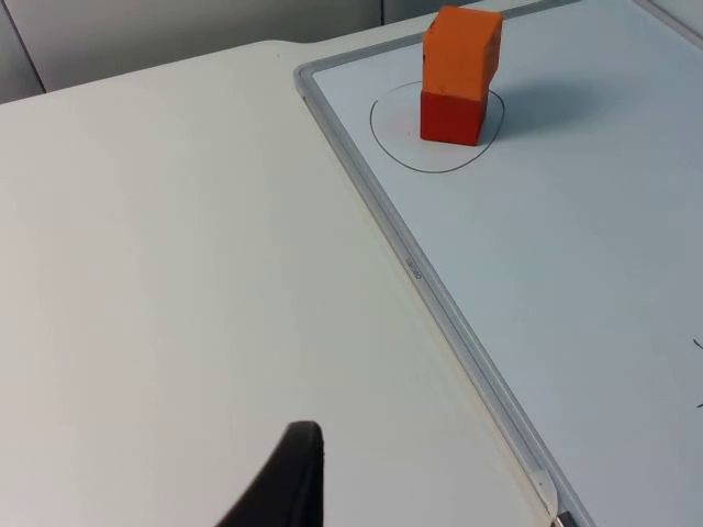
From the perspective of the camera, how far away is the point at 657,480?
1.274 ft

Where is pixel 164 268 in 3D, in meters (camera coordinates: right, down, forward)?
(-0.148, -0.006, 0.524)

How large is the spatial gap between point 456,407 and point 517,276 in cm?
11.8

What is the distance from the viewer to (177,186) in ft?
1.930

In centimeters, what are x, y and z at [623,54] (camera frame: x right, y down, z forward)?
(26.3, -21.7, 66.7)

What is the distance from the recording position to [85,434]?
434mm

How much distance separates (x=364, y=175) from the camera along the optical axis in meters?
0.576

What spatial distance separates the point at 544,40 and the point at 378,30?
0.177 metres

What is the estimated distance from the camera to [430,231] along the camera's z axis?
1.727ft

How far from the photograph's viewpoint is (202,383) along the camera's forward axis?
453 millimetres

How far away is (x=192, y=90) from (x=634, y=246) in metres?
0.445

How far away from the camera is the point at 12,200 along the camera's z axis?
0.589m

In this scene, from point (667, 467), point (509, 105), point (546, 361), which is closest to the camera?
point (667, 467)

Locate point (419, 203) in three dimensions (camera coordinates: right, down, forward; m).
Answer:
(0.052, -0.059, 0.547)

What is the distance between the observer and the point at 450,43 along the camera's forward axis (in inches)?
20.34

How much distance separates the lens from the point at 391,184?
0.564m

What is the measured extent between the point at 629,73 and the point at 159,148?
44.8 cm

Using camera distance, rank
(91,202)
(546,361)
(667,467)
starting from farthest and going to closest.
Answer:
(91,202), (546,361), (667,467)

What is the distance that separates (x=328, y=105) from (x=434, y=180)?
14.7 centimetres

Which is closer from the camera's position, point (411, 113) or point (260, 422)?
point (260, 422)

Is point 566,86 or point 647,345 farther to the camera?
point 566,86

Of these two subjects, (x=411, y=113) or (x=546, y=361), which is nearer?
(x=546, y=361)

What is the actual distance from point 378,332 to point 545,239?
15.0cm
